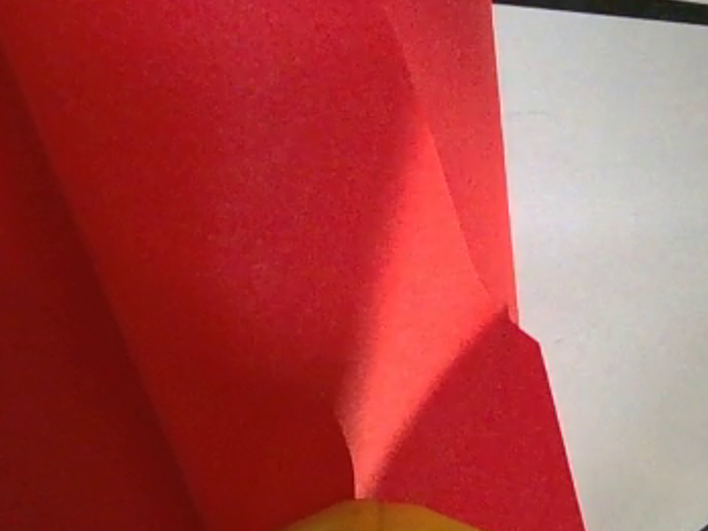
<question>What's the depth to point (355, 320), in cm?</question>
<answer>8.8 cm</answer>
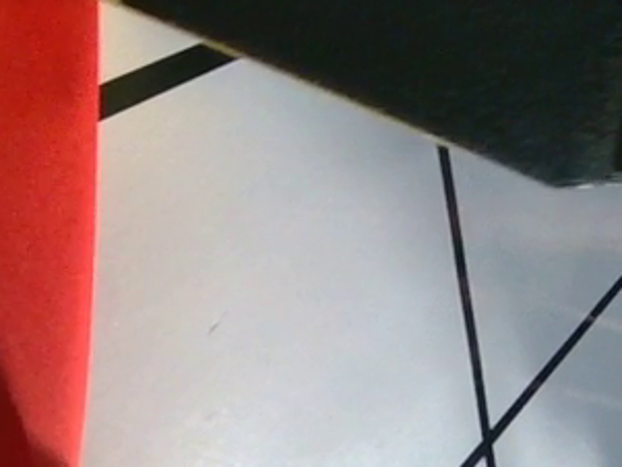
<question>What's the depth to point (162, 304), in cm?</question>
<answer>10.6 cm</answer>
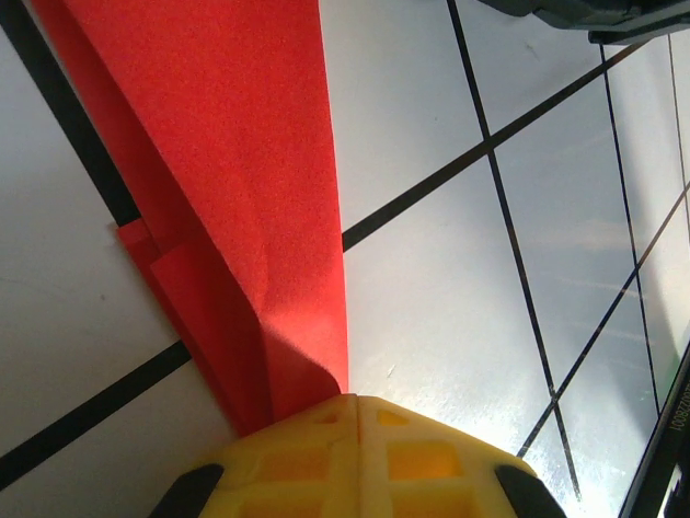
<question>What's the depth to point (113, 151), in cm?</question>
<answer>6.6 cm</answer>
